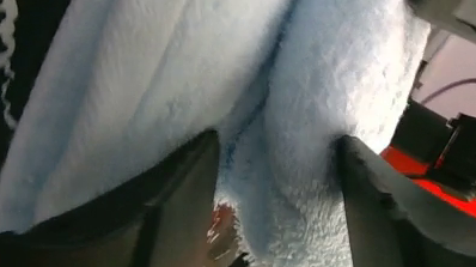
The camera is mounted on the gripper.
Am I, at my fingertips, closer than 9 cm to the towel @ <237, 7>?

Yes.

